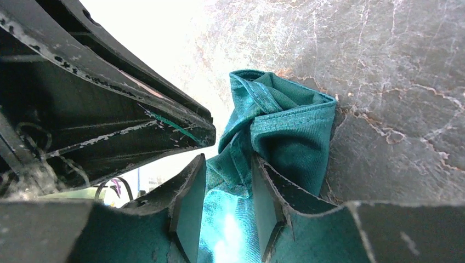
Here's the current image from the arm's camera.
The range from the camera to the cloth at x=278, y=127 is 11.0 cm.
The left/right displacement of the cloth relative to the tool tip is 2.3 cm to the right.
